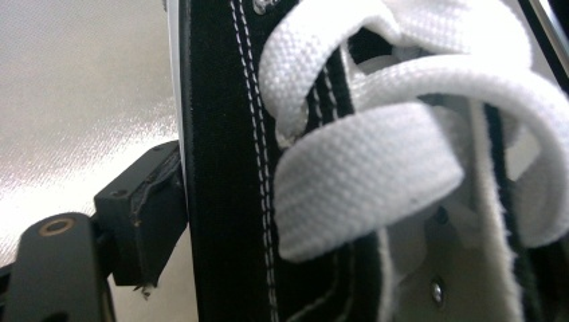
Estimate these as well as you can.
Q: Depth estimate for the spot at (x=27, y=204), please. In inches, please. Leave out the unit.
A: 5.6
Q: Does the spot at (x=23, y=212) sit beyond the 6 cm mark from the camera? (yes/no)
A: Yes.
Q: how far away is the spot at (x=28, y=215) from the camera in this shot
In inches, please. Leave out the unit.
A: 5.5
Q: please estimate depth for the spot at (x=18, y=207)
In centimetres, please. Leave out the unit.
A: 14.0
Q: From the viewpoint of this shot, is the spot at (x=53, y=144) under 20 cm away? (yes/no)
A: Yes.
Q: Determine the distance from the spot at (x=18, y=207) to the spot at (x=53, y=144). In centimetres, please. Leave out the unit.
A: 3.4
